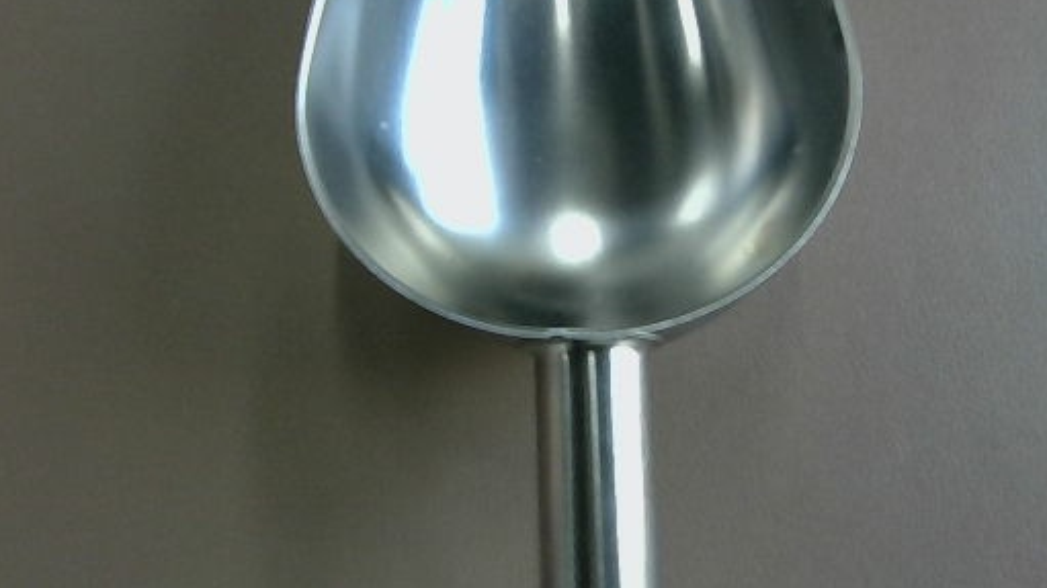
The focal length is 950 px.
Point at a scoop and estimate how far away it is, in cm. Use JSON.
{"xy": [580, 95], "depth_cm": 18.7}
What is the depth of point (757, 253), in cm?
16.2
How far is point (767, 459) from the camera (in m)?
0.192
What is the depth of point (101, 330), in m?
0.199
